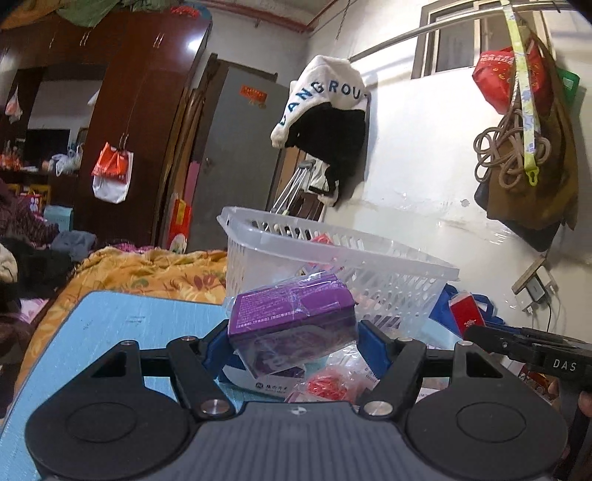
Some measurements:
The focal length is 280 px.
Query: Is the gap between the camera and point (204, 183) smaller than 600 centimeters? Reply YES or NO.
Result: YES
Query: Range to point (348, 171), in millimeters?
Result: Looks like 1399 millimeters.
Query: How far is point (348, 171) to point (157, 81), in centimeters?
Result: Estimated: 180.8 centimeters.
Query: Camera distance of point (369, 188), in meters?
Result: Approximately 1.330 meters.
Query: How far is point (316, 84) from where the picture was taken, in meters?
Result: Maybe 1.173 meters.
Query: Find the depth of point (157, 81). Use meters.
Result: The camera is 1.730 meters from point (157, 81).
